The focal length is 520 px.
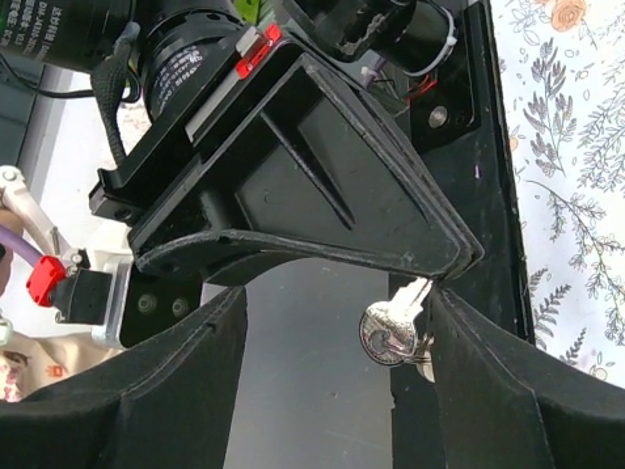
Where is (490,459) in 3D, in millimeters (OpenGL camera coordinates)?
(30, -38, -85)

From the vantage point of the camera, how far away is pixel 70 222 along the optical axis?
1.65 m

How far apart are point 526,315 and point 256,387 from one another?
1.132 ft

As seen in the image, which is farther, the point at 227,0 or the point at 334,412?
the point at 334,412

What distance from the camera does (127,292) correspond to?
0.22 m

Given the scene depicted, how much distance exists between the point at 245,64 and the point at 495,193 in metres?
0.27

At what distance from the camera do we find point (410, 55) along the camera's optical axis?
438 millimetres

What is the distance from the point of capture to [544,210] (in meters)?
0.34

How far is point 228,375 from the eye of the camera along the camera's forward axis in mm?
126

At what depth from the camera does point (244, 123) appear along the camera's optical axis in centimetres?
16.9

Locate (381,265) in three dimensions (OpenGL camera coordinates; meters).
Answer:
(0.020, -0.009, -0.147)

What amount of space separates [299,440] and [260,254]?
1.175 feet

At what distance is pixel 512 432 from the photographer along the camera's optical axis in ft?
0.24

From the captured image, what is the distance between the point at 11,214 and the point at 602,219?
1.04m

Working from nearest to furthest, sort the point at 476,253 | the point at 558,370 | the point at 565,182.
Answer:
the point at 558,370 → the point at 476,253 → the point at 565,182

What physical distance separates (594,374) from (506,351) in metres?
0.24

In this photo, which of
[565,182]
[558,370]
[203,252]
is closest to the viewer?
[558,370]

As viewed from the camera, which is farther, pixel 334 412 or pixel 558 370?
pixel 334 412

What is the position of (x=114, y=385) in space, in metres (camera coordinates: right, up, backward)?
(-0.030, -0.023, -0.079)

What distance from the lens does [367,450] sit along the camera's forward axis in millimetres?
424

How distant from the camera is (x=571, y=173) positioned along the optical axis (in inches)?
13.06

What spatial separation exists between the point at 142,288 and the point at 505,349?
16.8cm

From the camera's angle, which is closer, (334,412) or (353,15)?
(353,15)
